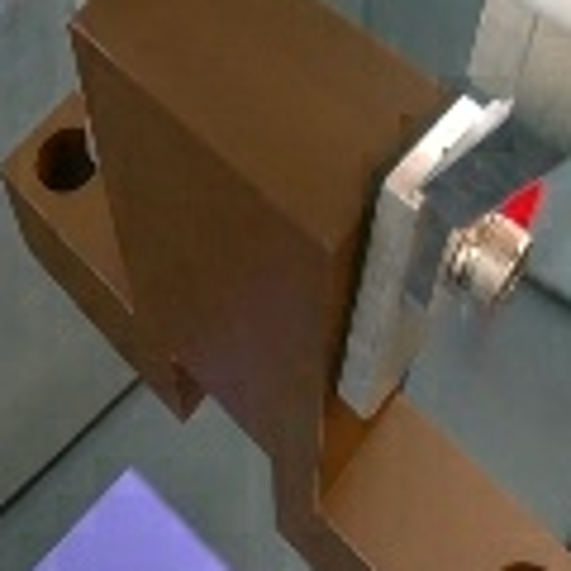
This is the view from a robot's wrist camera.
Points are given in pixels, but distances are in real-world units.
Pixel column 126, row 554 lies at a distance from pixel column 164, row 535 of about 23 millimeters.
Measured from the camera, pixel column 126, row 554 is 388 millimeters away.
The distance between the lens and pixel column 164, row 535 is 398 millimeters.
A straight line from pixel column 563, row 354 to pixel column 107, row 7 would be 522 millimeters long.
